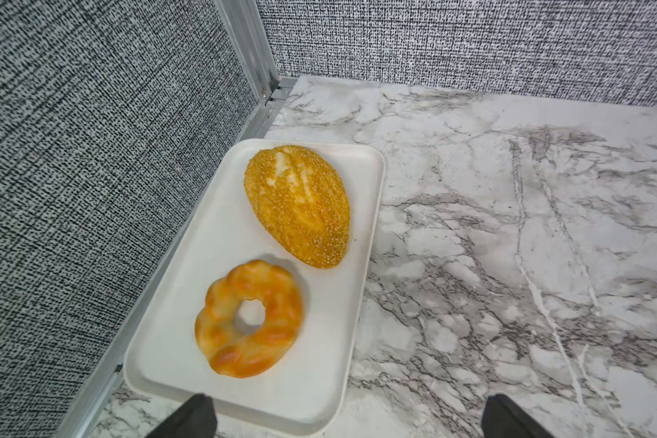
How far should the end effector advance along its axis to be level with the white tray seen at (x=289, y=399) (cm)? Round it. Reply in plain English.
Depth-wise, along the approach, the white tray seen at (x=289, y=399) lies in front of the fingers by 10 centimeters.
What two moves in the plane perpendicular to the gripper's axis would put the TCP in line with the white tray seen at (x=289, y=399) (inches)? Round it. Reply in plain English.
In the tool frame, pointing the fingers straight at the white tray seen at (x=289, y=399) calls for a shift of 2 inches left and 5 inches down.
